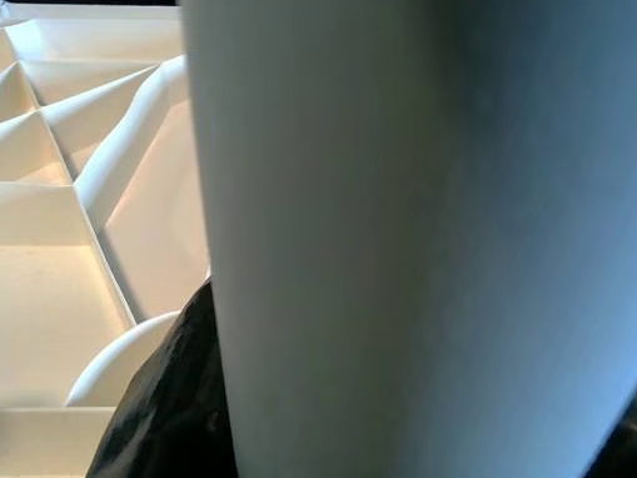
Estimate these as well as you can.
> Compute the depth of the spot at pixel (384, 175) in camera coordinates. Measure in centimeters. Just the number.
4.7
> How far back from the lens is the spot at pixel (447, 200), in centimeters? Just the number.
4.8
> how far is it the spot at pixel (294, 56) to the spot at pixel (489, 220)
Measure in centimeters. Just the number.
2.4
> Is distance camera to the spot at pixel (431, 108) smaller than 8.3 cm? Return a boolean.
true
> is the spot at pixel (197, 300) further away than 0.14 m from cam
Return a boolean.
false
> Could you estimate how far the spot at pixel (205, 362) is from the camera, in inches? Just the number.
2.6
